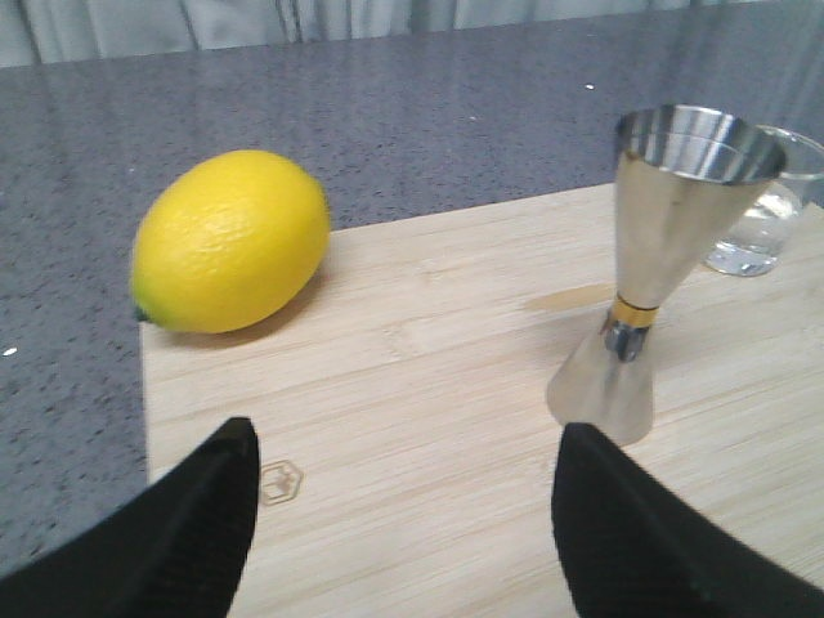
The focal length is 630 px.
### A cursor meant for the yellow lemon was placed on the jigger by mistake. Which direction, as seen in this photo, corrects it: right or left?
left

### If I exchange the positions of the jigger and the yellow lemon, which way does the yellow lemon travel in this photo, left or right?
right

